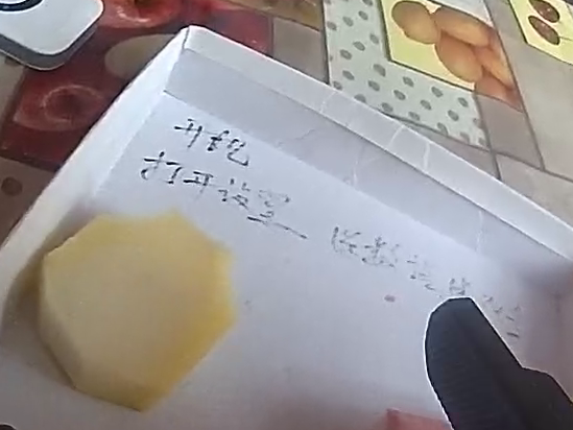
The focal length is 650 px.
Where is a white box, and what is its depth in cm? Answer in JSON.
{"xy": [344, 216], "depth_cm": 29.8}
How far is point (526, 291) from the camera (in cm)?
30.4
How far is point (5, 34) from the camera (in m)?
0.299
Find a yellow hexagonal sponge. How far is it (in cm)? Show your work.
Position in the image: (136, 296)
Edges: (70, 237), (196, 363)
Size in the image = √((196 - 70)² + (363 - 237)²) = 178 px
True size ≈ 6.1 cm
Distance from the camera = focal length × true size / size in the image = 650 × 6.1 / 178 = 22.3 cm
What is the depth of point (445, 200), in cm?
30.4
